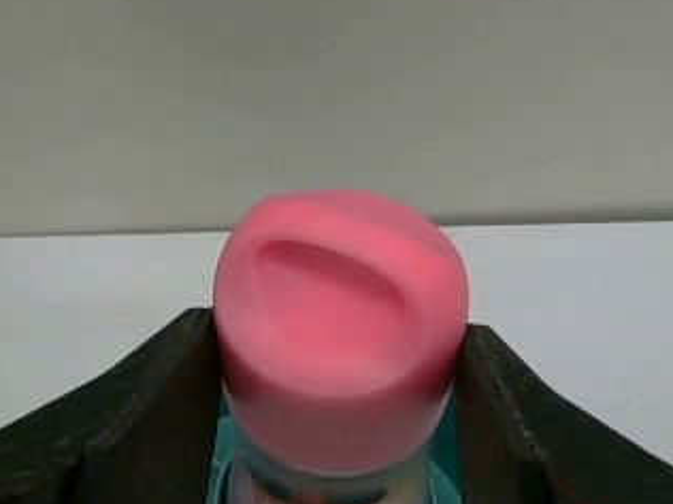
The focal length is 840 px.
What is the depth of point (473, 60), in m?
0.346
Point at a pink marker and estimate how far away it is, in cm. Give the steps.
Pixel: (339, 288)
Edge pixels: (228, 402), (444, 402)
Apparent size = 444 − 228 = 216 px
True size ≈ 3.8 cm
Distance from the camera = focal length × true size / apparent size = 840 × 3.8 / 216 = 14.8 cm
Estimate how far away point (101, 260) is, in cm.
40.2
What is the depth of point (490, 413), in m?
0.105
